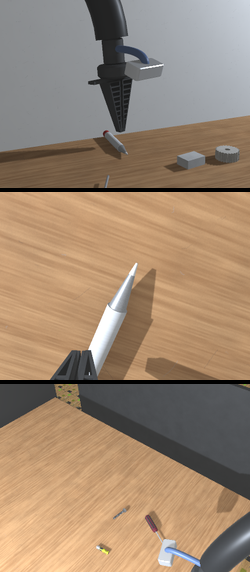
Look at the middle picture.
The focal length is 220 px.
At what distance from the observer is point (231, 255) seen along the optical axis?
0.157 meters

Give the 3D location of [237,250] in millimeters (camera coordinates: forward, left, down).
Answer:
(156, -78, -25)

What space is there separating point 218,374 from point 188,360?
0.097 feet

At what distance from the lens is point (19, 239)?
152 millimetres

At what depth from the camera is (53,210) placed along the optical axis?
0.147 metres

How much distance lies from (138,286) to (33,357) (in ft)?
0.341

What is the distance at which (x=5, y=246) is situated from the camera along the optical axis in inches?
6.02

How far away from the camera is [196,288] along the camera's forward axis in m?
0.164

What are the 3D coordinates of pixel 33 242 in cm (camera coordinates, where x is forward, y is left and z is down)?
(15.3, 6.4, -3.1)

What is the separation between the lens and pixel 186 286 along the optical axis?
0.536 feet

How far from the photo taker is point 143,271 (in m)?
0.160

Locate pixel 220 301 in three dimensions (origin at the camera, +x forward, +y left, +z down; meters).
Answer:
(0.167, -0.071, 0.011)

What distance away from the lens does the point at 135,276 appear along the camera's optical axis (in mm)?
161

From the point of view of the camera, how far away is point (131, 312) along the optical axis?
6.66 inches
